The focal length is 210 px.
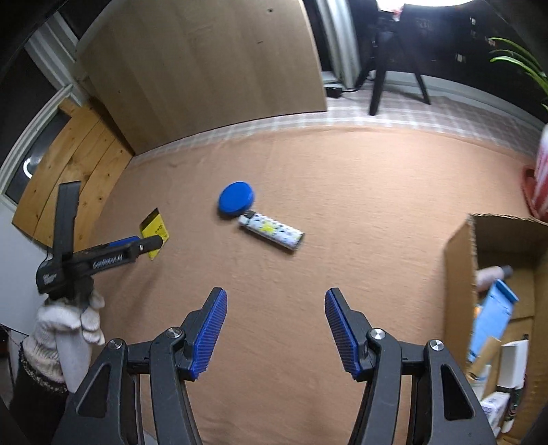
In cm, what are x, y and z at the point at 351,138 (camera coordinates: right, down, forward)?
(11.2, -14.5, 27.3)

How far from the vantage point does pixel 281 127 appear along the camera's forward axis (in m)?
0.336

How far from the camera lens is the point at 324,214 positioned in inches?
9.30

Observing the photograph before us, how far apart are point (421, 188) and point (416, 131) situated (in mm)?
119

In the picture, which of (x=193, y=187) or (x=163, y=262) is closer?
(x=163, y=262)

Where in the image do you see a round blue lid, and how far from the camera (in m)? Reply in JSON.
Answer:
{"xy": [236, 198], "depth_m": 0.271}

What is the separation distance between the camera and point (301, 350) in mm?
182

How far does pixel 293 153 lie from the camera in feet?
0.961

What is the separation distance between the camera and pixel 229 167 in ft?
1.062

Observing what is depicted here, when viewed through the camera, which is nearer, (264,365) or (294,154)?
(264,365)

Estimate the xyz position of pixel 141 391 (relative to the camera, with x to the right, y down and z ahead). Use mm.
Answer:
(-200, 230, 204)

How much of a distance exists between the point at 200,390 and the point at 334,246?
0.750 ft

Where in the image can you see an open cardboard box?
(459,253)

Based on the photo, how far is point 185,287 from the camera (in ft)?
0.834

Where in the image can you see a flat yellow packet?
(155,230)

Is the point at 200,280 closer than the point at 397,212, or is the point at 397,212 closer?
the point at 397,212

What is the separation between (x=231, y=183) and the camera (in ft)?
1.002

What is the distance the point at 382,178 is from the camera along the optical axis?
0.758 ft

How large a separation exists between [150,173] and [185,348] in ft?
1.568

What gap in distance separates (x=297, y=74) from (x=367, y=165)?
19.9 cm

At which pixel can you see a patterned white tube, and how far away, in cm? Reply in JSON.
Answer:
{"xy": [272, 233], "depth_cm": 23.5}
